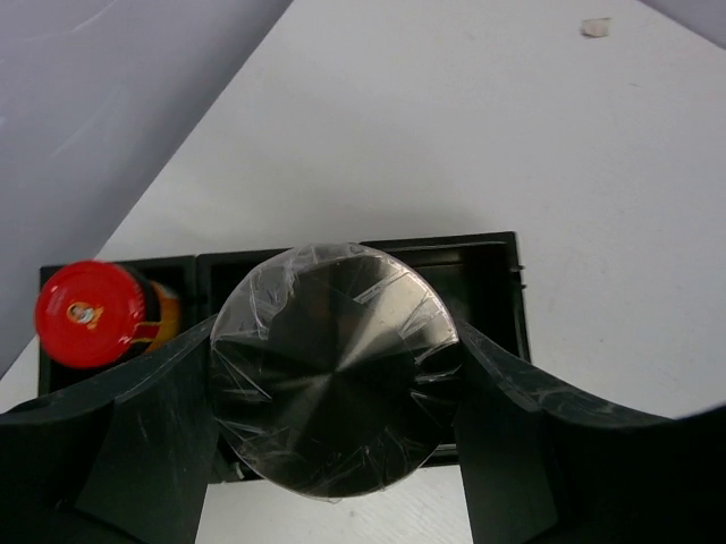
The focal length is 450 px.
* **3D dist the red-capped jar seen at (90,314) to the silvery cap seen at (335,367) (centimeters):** 21.9
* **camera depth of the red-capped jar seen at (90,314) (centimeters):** 26.7
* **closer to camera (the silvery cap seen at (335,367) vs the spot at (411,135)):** silvery cap seen at (335,367)
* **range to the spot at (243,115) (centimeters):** 43.3
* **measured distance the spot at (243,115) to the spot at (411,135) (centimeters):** 16.5
